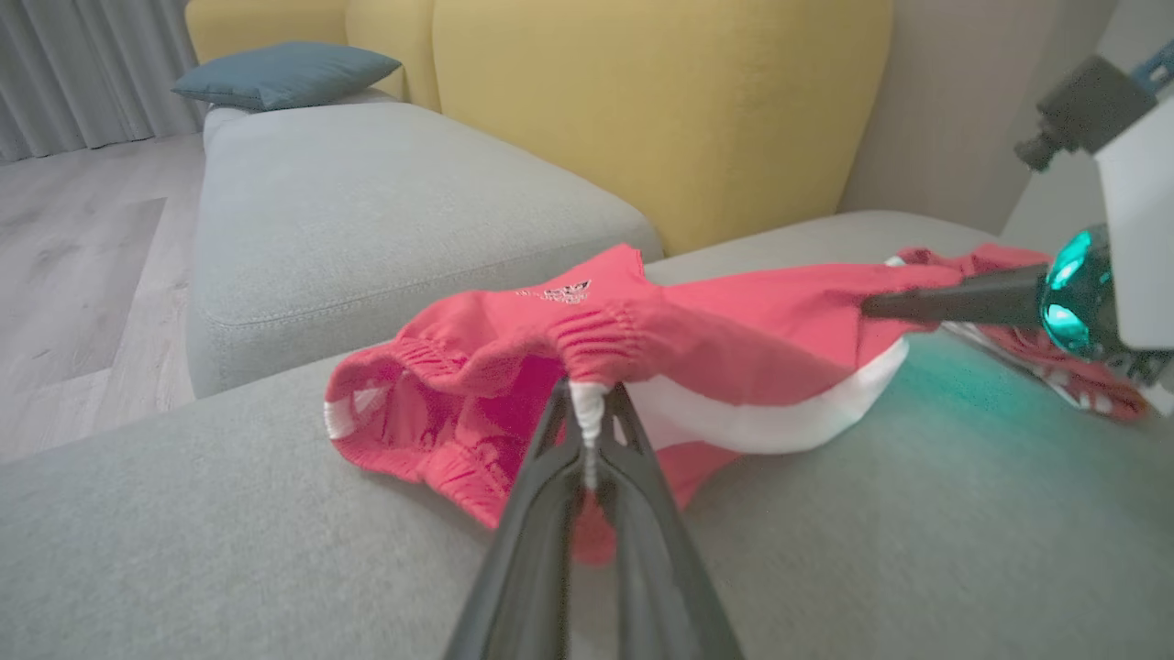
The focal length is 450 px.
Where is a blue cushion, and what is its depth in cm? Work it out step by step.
Pixel: (285, 73)
Endpoints: (172, 88), (401, 63)
Span in pixels = √((401 − 172)² + (88 − 63)²) = 230 px
True span ≈ 65.7 cm
Depth = focal length × true span / span in pixels = 450 × 65.7 / 230 = 128.5 cm
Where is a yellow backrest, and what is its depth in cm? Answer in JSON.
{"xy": [642, 110], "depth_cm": 63.4}
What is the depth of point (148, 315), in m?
0.986
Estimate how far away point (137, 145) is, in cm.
232.9
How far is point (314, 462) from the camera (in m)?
0.215
